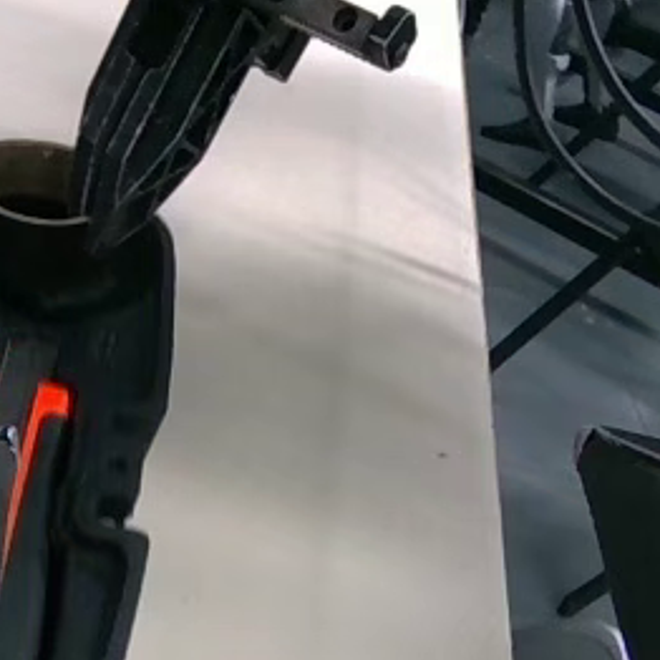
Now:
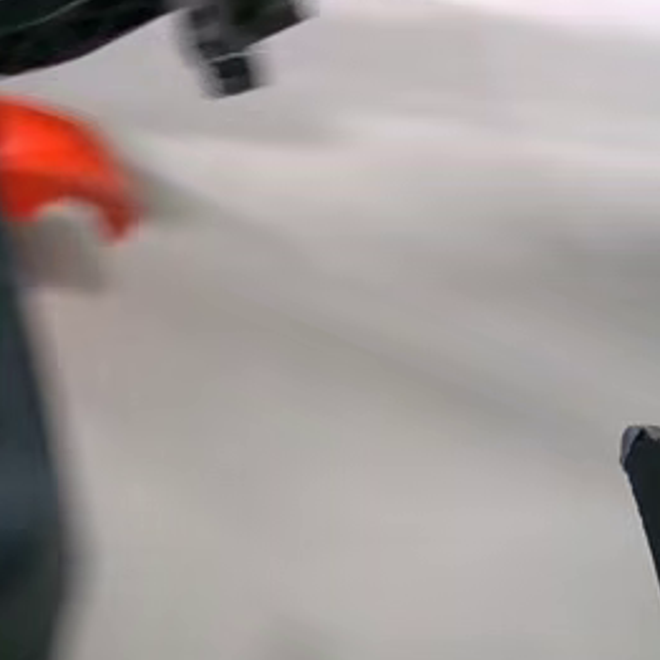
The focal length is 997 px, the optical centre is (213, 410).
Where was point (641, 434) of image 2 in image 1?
on the gripper
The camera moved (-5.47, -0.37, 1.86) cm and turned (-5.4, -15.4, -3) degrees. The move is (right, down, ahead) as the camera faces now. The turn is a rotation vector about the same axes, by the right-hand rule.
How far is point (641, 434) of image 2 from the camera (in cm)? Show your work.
Same point in image 1: it moves with the camera, so can't triangulate
Depth by eye ≈ 10.4 cm
